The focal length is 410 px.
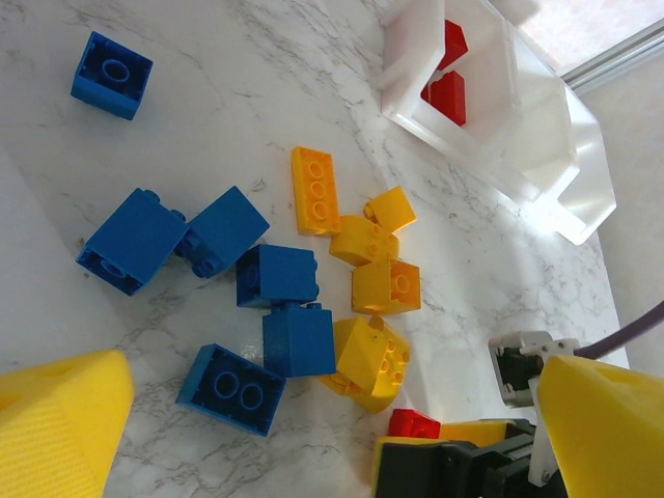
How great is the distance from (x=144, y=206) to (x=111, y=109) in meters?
0.070

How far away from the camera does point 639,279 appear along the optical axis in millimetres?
669

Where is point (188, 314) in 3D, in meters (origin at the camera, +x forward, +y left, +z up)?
(0.228, 0.080, -0.038)

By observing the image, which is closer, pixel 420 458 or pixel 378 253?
pixel 420 458

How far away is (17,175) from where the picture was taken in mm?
195

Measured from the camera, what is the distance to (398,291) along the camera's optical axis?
279 mm

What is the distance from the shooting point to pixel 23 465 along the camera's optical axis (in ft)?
0.201

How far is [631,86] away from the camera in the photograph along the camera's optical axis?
747mm

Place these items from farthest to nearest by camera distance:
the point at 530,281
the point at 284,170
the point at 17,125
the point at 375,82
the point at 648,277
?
the point at 648,277 → the point at 530,281 → the point at 375,82 → the point at 284,170 → the point at 17,125

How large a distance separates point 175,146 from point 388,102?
209 millimetres

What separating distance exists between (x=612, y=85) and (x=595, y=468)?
919 mm

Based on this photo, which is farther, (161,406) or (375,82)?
(375,82)

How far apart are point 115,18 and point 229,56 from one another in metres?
0.076

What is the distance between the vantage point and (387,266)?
0.278 metres

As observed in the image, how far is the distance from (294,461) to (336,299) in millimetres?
109

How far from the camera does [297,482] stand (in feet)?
0.789

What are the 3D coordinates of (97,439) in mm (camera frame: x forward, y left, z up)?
(80, 47, -38)

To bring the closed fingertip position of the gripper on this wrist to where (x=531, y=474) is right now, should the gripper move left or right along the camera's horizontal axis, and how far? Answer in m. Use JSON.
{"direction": "right", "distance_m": 0.101}

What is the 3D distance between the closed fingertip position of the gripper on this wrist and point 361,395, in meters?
0.193

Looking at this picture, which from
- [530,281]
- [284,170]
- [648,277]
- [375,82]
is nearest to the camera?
[284,170]

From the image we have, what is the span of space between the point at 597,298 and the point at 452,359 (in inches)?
15.14

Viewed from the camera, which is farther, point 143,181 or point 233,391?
point 143,181

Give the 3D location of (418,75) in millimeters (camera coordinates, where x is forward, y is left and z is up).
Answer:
(345, -75, 147)

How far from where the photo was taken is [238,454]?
0.224 meters

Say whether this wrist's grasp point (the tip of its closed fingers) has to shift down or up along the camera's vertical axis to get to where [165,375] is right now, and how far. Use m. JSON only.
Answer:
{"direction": "down", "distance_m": 0.037}

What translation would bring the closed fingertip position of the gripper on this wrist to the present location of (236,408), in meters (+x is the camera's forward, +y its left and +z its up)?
(0.116, 0.050, -0.054)

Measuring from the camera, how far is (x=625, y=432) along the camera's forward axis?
7.2cm
